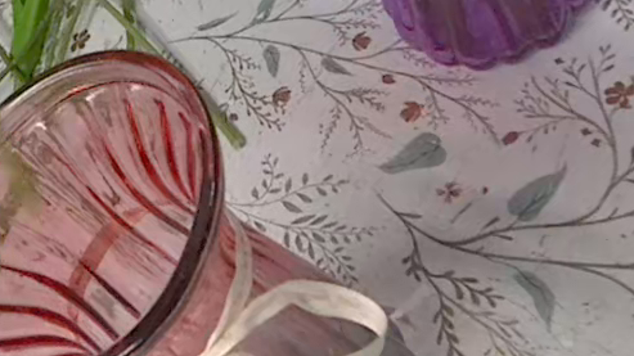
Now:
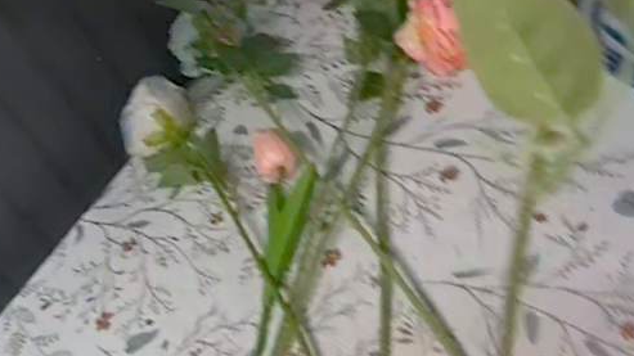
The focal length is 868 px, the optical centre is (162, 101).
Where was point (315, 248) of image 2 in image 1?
[64, 35]
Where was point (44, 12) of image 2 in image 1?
out of view
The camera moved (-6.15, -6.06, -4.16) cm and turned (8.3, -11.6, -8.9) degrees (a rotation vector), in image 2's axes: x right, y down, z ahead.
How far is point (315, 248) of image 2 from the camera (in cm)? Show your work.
In image 1: (64, 35)
Lens distortion: small, but non-square pixels can throw off triangulation
Estimated depth ≈ 66.2 cm
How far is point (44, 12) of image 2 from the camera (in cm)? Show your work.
In image 1: out of view, so can't triangulate
Estimated depth ≈ 86.5 cm
